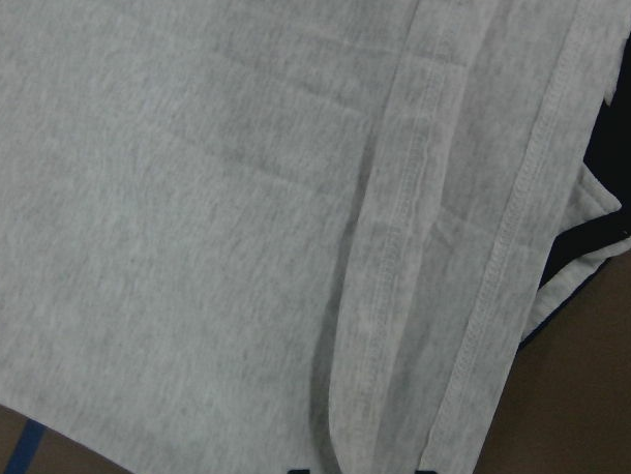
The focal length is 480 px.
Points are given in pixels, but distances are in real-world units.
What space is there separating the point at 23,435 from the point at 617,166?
28.9 cm

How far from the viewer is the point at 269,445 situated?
8.02 inches

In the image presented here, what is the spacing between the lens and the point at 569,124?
0.644 feet

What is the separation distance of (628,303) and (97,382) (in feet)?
0.756

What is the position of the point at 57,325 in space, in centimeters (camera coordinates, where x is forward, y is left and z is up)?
(21.9, 11.8, -4.0)

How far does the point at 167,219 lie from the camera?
21.6 cm

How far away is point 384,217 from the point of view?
20.4 cm

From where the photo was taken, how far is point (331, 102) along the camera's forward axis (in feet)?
0.690

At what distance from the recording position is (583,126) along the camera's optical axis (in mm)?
195

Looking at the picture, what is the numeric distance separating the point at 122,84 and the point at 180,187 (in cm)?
5.6

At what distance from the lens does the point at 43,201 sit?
0.732 feet

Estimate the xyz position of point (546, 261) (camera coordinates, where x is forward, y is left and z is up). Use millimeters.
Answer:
(193, -94, -10)

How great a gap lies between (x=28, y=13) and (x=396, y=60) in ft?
0.575

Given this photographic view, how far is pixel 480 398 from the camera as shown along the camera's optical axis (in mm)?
193

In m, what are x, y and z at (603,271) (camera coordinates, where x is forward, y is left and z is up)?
(0.197, -0.120, -0.014)

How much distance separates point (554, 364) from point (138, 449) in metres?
0.183

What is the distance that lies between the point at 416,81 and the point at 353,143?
0.038 metres

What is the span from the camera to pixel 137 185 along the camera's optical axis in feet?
0.718
